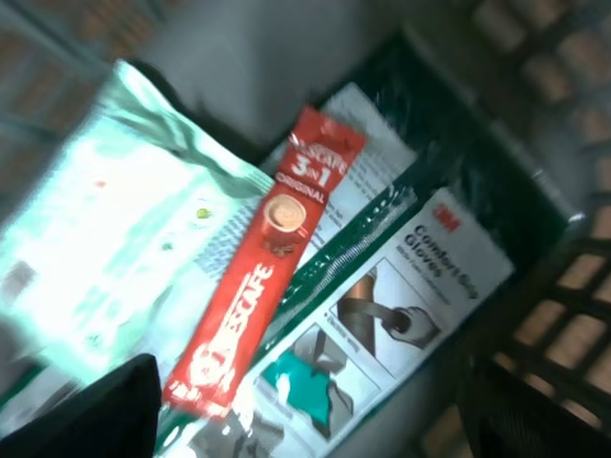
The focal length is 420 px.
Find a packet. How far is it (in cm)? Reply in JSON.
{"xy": [326, 145], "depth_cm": 19.9}
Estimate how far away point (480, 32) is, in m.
0.203
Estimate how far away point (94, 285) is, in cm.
18.2
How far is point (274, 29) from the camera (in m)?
0.202
